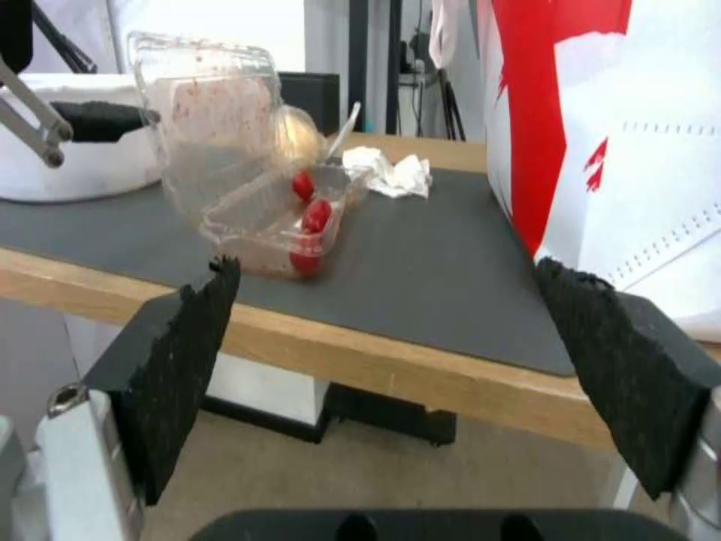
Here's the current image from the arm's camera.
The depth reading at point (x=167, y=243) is 32.0 cm.
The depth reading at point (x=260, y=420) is 123.1 cm.
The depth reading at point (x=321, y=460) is 112.4 cm.
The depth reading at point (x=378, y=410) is 123.6 cm.
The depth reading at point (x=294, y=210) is 38.1 cm.
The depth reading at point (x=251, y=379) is 122.6 cm.
